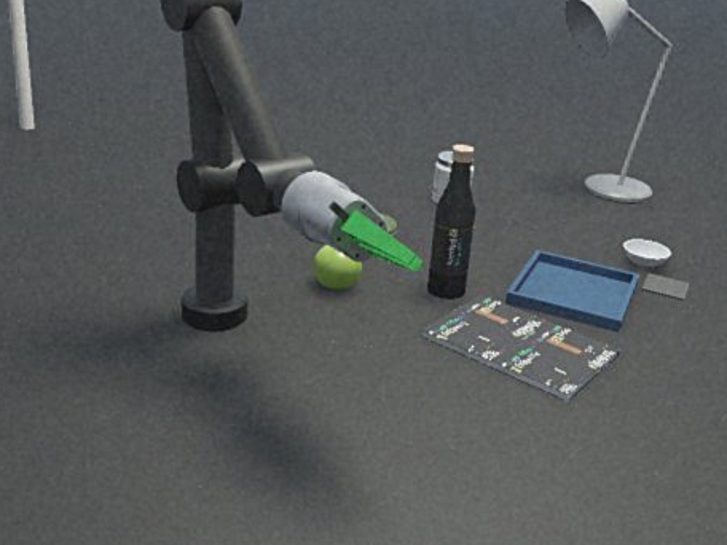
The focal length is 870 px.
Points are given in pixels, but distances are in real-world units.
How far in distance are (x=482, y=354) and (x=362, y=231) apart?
1.151ft

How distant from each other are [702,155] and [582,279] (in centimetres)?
94.7

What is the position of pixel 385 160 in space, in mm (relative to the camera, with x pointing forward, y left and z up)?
(1913, -49, 248)

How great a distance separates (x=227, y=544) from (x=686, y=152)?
1.737 m

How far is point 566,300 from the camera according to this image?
1.336 meters

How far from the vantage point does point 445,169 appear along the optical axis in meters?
1.641

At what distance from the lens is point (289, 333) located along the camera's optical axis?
1.192 m

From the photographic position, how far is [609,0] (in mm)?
1597

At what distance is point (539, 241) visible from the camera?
61.15 inches

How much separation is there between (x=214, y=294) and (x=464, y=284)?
383 millimetres

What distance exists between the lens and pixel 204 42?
1036 millimetres

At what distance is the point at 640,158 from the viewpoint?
2080 mm

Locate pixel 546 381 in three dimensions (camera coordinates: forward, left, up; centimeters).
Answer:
(110.0, -23.4, -14.0)

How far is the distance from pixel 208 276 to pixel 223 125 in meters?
0.204

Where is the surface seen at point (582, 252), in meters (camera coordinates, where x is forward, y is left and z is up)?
(1.521, -0.391, 0.035)

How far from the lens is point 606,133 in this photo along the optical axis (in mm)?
2272

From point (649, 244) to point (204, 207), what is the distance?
821 millimetres

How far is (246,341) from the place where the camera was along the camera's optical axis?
1.165 m
